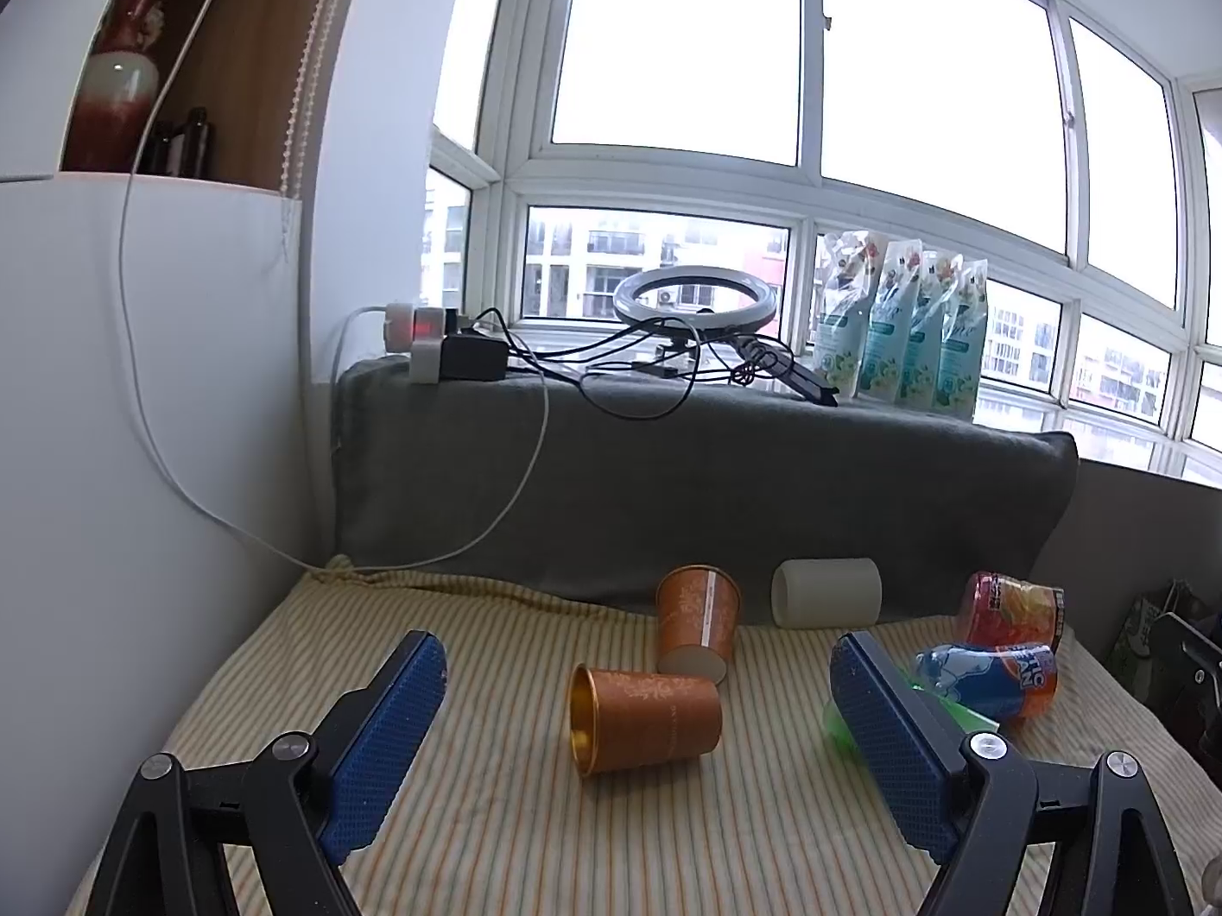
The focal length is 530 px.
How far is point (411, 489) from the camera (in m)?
0.504
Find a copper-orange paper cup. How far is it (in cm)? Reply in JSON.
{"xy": [630, 721], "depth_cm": 28.7}
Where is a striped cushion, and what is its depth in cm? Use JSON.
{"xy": [750, 881], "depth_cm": 23.3}
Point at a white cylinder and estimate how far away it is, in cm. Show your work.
Pixel: (813, 592)
Edges: (826, 559), (826, 628)
Apparent span = 628 − 559 = 69 px
True span ≈ 6.7 cm
Distance = focal length × true span ÷ apparent span = 530 × 6.7 ÷ 69 = 51.5 cm
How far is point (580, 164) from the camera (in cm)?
106.5
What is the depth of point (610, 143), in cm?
107.6
